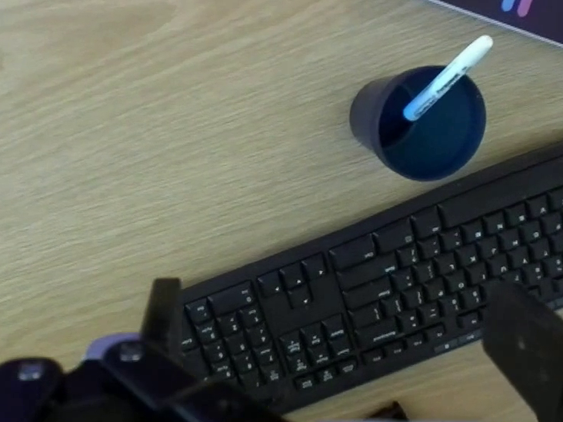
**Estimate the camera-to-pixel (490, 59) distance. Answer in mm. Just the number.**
473

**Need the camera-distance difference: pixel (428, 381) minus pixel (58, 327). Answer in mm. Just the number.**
82

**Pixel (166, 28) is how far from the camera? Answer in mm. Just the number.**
416

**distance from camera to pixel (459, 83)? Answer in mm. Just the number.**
395

